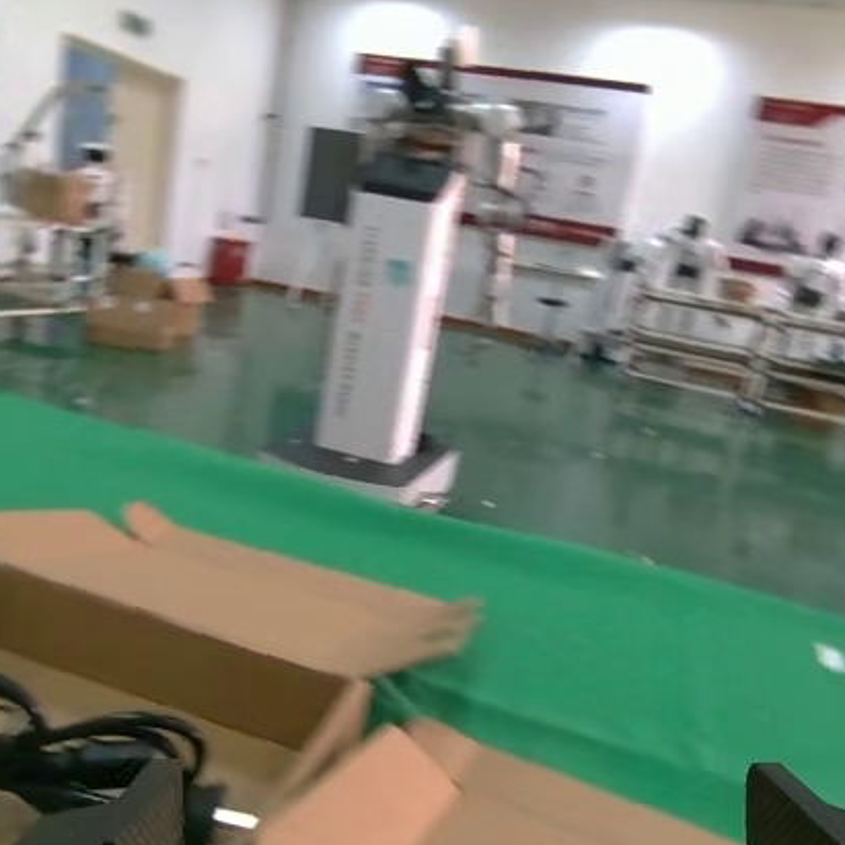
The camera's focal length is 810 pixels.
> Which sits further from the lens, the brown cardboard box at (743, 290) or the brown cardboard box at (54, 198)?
The brown cardboard box at (743, 290).
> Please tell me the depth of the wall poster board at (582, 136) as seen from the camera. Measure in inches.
242.9 in.
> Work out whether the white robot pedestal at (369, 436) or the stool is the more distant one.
The stool.
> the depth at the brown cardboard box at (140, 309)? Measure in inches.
203.3 in.
